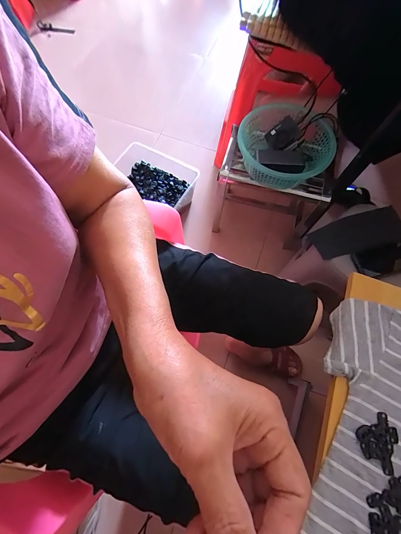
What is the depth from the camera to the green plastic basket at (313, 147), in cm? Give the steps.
Edges: (237, 145), (337, 145)
Actual span parallel to the image plane ≈ 26.1 cm
Span in pixels = 337 - 237 = 100 px
Focal length ≈ 250 px
Depth = focal length * actual span / span in pixels = 250 * 26.1 / 100 = 65.2 cm
